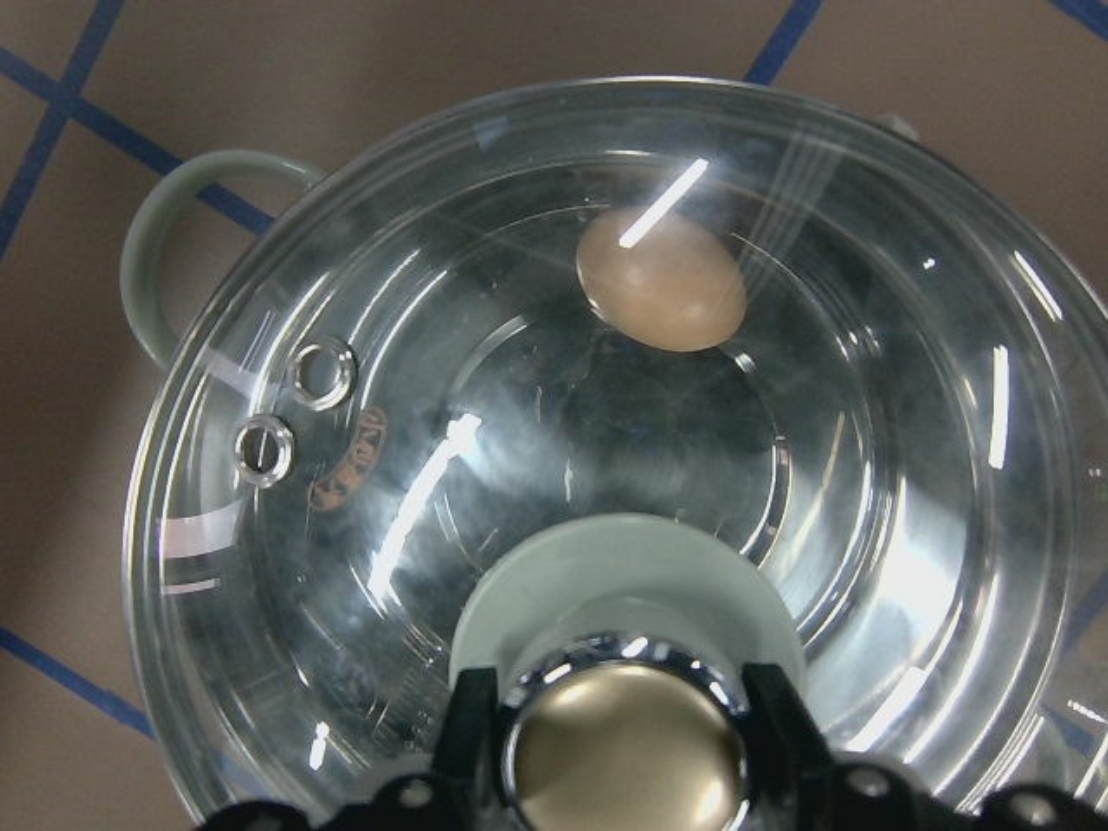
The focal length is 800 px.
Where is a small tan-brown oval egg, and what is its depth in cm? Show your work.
Position in the image: (662, 276)
Edge pixels: (581, 239), (741, 319)
Size in pixels = sqrt((741 - 581)^2 + (319 - 239)^2) = 179 px
Physical size ≈ 5.0 cm
Depth = focal length * physical size / size in pixels = 800 * 5.0 / 179 = 22.3 cm
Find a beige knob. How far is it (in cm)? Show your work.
Position in the image: (624, 762)
Edge pixels: (506, 745), (741, 745)
Size in pixels = 741 - 506 = 235 px
Physical size ≈ 3.8 cm
Depth = focal length * physical size / size in pixels = 800 * 3.8 / 235 = 12.9 cm
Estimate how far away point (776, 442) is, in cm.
24.3
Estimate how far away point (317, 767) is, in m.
0.206
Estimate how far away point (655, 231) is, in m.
0.205
